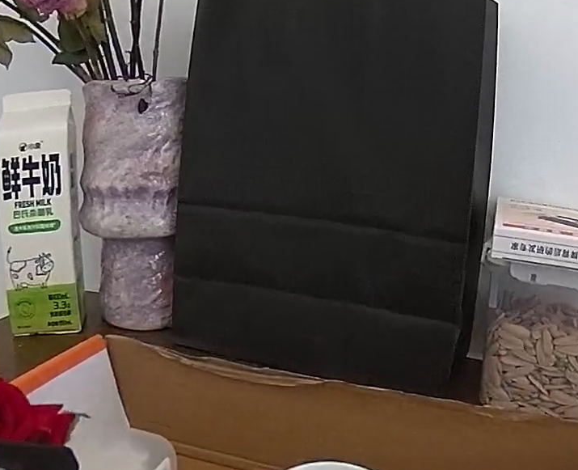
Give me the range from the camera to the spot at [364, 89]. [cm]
roughly 44.1 cm

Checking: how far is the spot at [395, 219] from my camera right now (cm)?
roughly 44.2 cm

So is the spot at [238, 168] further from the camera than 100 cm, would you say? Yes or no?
no

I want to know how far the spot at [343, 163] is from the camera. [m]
roughly 0.456 m

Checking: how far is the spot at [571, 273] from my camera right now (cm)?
roughly 36.8 cm

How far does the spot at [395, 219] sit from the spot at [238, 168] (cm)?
roughly 13.9 cm

